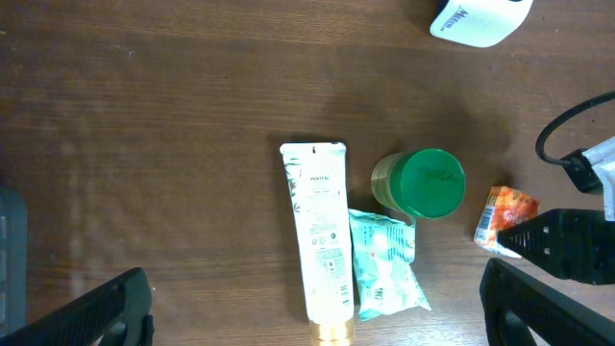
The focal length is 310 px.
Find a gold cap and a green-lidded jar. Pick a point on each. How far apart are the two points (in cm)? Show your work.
Gold cap: pixel (338, 332), depth: about 31.4 cm
Green-lidded jar: pixel (417, 177), depth: about 28.9 cm
Offset in the image plane: about 17.2 cm
Depth offset = 31.4 - 28.9 = 2.5 cm
Total distance = sqrt(offset in the image plane^2 + depth offset^2) = sqrt(17.2^2 + 2.5^2) = 17.4 cm
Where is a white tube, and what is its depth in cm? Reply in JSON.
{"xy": [314, 160], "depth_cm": 34.0}
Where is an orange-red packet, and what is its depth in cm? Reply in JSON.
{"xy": [511, 207], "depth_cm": 36.8}
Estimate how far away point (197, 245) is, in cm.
34.3
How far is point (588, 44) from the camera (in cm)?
41.4
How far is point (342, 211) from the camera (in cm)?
34.2
